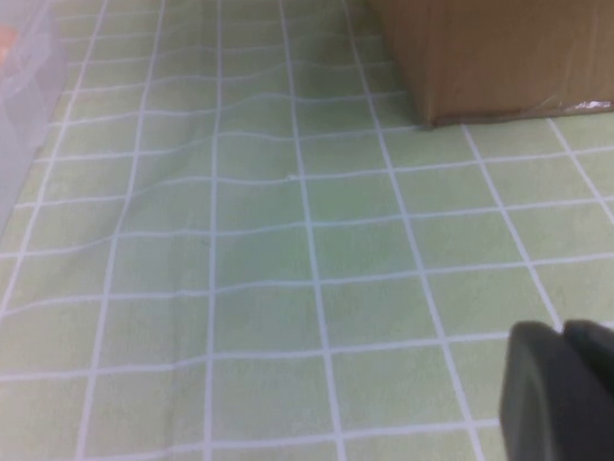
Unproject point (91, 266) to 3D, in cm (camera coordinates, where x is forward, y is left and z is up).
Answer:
(32.9, 10.3, -1.7)

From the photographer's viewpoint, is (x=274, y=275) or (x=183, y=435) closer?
(x=183, y=435)

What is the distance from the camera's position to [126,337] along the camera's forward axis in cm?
29.4

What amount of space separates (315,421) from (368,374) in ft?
0.10

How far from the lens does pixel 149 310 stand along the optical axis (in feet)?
1.00

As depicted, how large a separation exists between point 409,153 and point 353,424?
0.18m

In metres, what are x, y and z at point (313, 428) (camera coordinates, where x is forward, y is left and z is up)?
(0.255, -0.002, -0.073)

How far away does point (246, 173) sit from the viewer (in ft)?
1.25

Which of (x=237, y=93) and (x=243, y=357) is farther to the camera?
(x=237, y=93)

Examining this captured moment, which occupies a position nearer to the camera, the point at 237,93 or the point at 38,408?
the point at 38,408

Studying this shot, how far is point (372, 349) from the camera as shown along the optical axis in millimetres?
282

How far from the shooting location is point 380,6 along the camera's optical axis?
18.94 inches

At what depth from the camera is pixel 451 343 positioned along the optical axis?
282 mm

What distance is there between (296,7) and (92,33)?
0.16 metres

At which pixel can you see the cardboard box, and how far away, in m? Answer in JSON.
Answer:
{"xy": [504, 25], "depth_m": 0.359}

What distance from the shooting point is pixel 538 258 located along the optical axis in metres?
0.32

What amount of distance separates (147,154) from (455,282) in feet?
0.64

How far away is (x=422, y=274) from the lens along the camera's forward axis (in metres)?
0.31
